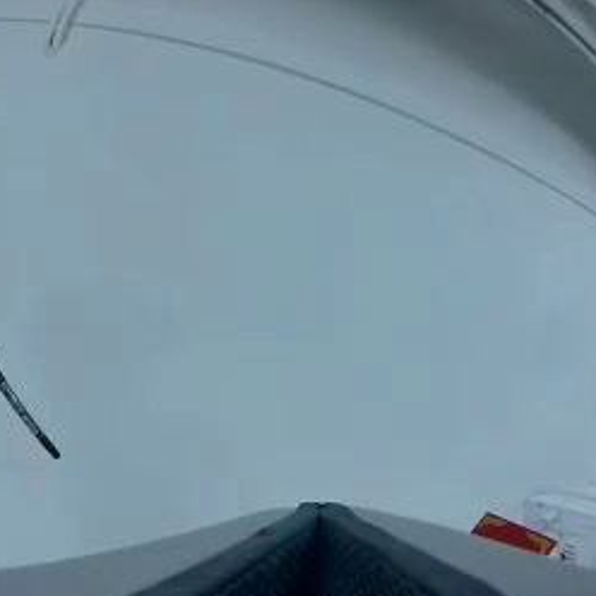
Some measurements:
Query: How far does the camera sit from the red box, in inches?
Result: 22.6
